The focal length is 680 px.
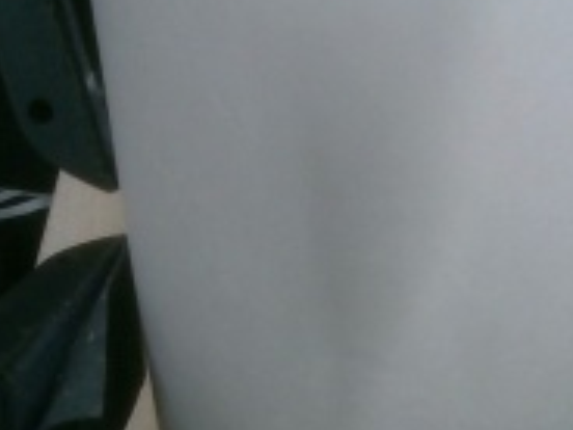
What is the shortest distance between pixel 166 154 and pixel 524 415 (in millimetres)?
39

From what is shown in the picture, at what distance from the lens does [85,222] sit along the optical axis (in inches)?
7.14

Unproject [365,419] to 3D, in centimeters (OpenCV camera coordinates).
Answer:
(0.7, 1.8, 6.0)

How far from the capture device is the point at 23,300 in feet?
0.250

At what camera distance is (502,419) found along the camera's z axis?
0.059 meters

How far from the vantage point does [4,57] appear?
0.081m

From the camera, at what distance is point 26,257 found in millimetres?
283

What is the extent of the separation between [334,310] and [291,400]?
0.034 ft

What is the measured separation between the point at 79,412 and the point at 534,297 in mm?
46

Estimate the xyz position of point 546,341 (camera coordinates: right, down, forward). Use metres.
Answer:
(0.022, 0.011, 0.057)

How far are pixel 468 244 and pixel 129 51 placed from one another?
0.112 feet

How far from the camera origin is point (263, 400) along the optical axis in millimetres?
62

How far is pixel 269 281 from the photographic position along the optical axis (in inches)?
2.29

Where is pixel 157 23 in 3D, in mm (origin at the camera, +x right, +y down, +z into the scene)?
(-11, -16, 58)

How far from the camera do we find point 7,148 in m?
0.370

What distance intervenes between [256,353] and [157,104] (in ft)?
0.078

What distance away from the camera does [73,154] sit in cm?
8.2
